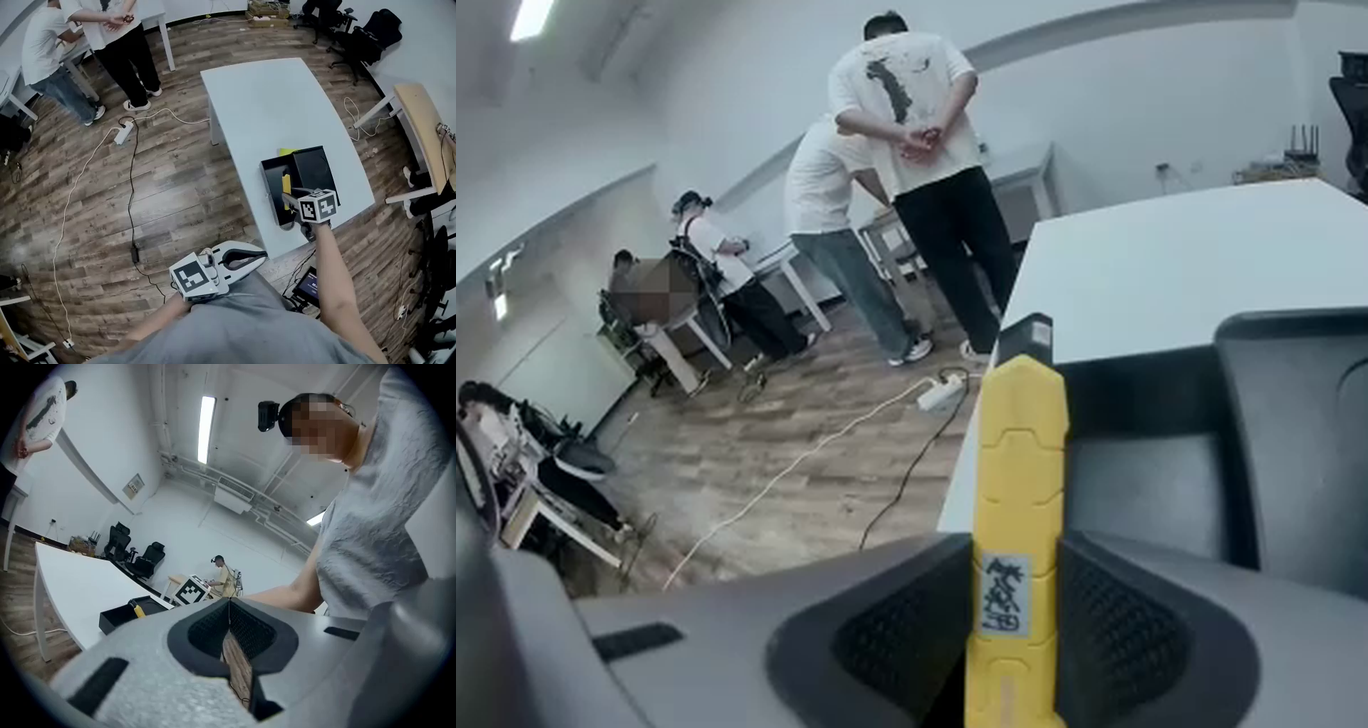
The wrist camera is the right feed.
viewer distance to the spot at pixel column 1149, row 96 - 141.9 centimetres
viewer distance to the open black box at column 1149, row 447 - 18.0 centimetres
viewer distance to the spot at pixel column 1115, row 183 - 187.6 centimetres
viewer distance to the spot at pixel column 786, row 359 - 291.8 centimetres
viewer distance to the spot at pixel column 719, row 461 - 216.8 centimetres
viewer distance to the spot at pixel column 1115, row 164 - 179.7 centimetres
